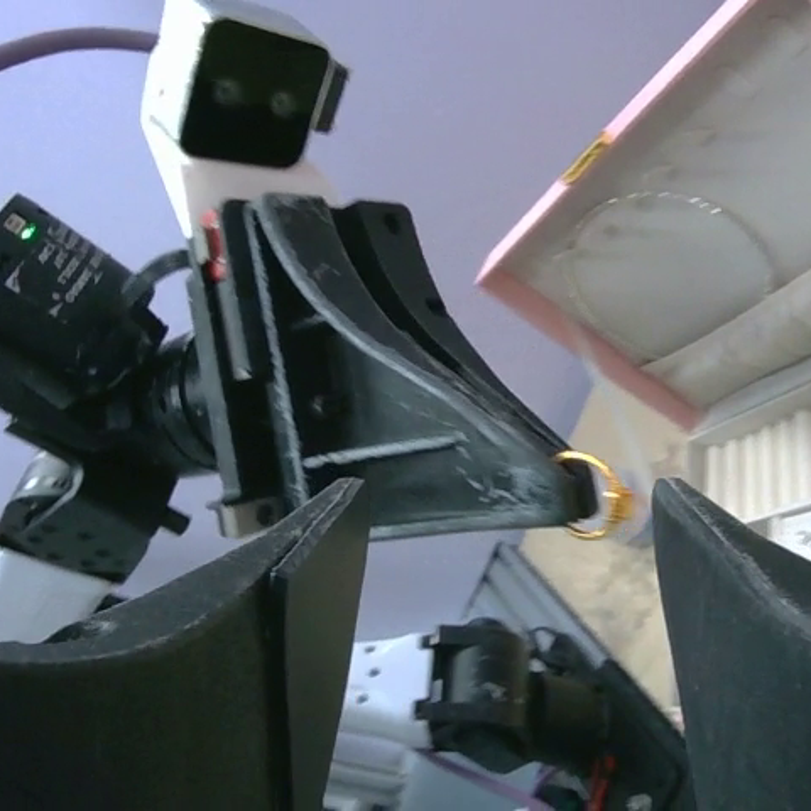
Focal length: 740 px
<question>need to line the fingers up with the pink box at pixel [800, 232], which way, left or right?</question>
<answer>Easy: right.</answer>
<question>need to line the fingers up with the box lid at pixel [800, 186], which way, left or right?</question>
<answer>Easy: right.</answer>
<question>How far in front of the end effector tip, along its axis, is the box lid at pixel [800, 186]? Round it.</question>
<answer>8 inches from the fingertips.</answer>
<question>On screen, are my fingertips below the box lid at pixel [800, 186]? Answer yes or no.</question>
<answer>Yes.</answer>
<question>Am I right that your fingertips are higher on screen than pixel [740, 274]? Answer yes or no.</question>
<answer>No.</answer>
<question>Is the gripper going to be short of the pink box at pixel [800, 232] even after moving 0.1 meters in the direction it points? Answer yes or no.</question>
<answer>yes</answer>
